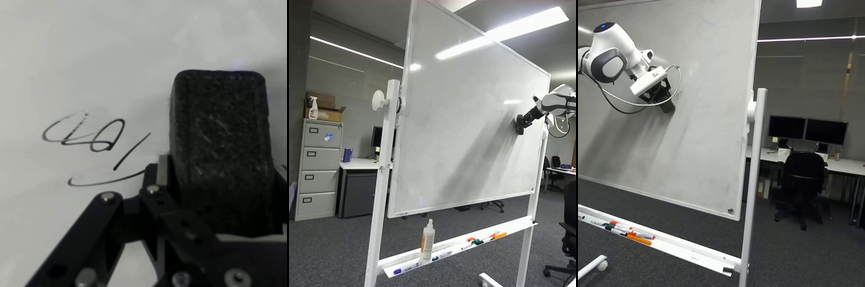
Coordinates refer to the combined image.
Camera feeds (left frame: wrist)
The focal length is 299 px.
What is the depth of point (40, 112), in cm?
15.7
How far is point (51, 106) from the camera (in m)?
0.160
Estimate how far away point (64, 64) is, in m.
0.167
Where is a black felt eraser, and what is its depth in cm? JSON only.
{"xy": [220, 125], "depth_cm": 14.4}
